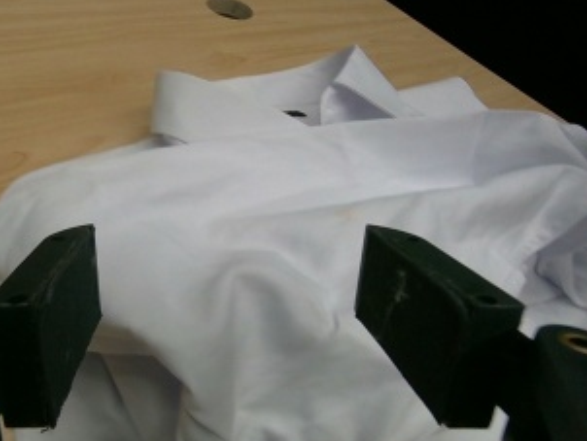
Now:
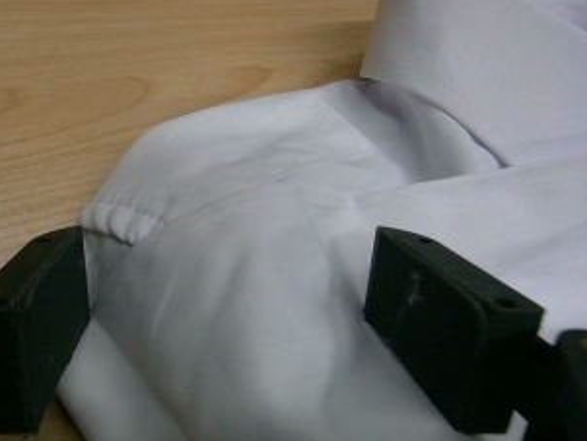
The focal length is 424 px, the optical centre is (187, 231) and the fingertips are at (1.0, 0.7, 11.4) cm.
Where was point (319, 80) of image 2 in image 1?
[136, 139]
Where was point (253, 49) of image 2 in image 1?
[93, 126]
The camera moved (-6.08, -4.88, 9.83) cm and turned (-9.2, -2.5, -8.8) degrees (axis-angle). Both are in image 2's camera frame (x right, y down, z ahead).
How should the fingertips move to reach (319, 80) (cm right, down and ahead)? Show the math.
Match in image 1: (136, 139)
Lens distortion: small
With the camera's turn undone = (136, 139) rotated by (9.2, 2.5, 8.8) degrees = (173, 59)
Shift in x = 173 − 319 = -146 px
Pixels from centre = 173 − 187 = -14 px
Depth = (focal length × move right − pixels from centre × move ahead) ÷ shift = (424 × (-6.08) − (-14) × 9.83) ÷ (-146) = (-2577.92 − (-137.62)) ÷ (-146) = -2440.3 ÷ (-146) = 16.7 cm
Right of the camera = (x − centre x) × depth ÷ focal length = (319 − 187) × 16.7 ÷ 424 = 5.2 cm
Down from the camera = (y − centre y) × depth ÷ focal length = (80 − 231) × 16.7 ÷ 424 = -5.9 cm
Offset = (right, down, depth) − fingertips = (5.2, -5.9, 16.7) − (1.0, 0.7, 11.4) = (4.2, -6.6, 5.3) cm
Would closing now pinch that exact spot? no
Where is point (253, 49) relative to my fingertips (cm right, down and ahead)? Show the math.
Match in image 1: (93, 126)
Lens distortion: small
With the camera's turn undone = (93, 126) rotated by (9.2, 2.5, 8.8) degrees = (131, 39)
Shift in x = 131 − 253 = -122 px
Pixels from centre = 131 − 187 = -56 px
Depth = (focal length × move right − pixels from centre × move ahead) ÷ shift = (424 × (-6.08) − (-56) × 9.83) ÷ (-122) = (-2577.92 − (-550.48)) ÷ (-122) = -2027.44 ÷ (-122) = 16.6 cm
Right of the camera = (x − centre x) × depth ÷ focal length = (253 − 187) × 16.6 ÷ 424 = 2.6 cm
Down from the camera = (y − centre y) × depth ÷ focal length = (49 − 231) × 16.6 ÷ 424 = -7.1 cm
Offset = (right, down, depth) − fingertips = (2.6, -7.1, 16.6) − (1.0, 0.7, 11.4) = (1.6, -7.8, 5.2) cm
Would closing now pinch that exact spot? no
